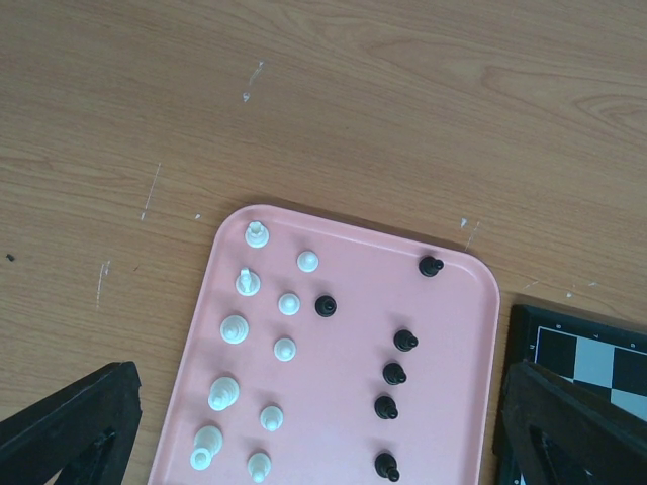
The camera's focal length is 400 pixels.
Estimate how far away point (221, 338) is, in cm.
28.1
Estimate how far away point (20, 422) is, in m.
0.064
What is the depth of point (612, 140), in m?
0.357
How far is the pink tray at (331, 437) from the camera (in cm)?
29.1
